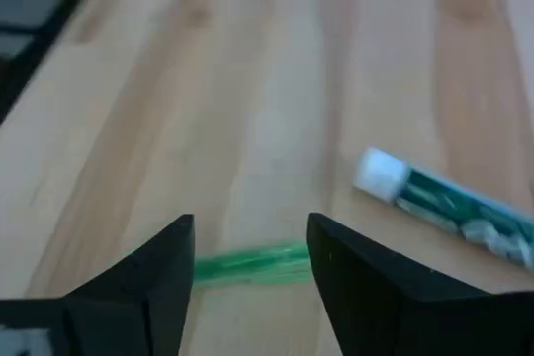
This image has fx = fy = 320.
distance from fingertips to the green marker at (458, 209): 77 mm
